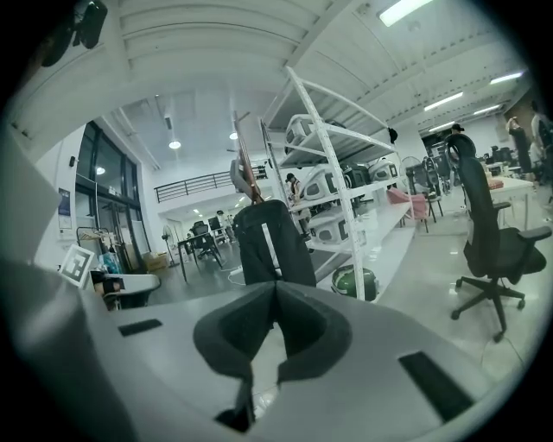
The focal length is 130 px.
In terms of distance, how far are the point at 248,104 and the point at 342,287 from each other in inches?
167.65

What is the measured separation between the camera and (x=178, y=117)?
2.37 m

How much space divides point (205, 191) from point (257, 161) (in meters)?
2.19

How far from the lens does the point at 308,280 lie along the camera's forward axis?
15.42 inches

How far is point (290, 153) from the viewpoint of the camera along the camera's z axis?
2.235 ft

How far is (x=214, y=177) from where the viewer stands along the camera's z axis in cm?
414.6

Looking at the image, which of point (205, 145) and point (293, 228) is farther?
point (205, 145)

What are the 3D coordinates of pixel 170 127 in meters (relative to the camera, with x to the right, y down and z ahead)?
(-2.878, -2.438, 2.422)

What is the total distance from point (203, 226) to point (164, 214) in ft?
7.10

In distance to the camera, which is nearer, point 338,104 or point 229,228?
point 338,104

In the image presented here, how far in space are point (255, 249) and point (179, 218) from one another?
4.84 m

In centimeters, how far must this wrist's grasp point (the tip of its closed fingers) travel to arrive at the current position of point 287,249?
28.0

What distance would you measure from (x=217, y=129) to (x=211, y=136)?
35.8cm

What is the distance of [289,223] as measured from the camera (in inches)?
15.58

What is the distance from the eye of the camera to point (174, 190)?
11.769 feet

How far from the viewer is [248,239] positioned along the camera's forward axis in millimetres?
385

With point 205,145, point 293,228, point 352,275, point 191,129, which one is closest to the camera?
point 293,228

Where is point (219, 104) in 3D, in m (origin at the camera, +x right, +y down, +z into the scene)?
(-1.574, -3.005, 2.562)

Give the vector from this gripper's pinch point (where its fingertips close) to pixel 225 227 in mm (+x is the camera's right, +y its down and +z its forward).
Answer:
(-1516, 179, 3450)

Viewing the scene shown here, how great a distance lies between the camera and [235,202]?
456.9cm

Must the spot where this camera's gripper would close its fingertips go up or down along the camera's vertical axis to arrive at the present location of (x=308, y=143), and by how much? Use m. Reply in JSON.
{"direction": "up", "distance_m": 0.419}

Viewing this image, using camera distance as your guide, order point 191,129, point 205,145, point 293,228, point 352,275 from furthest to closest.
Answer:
point 205,145 > point 191,129 > point 352,275 > point 293,228

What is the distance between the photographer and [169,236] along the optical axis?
2.70 m

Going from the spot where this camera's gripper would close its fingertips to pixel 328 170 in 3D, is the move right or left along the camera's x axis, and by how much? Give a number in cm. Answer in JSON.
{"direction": "right", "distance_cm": 29.1}

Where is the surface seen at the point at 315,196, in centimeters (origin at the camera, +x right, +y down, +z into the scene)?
(21.4, -13.6, 75.1)

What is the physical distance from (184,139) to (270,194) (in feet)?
11.21

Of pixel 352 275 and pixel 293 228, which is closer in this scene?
pixel 293 228
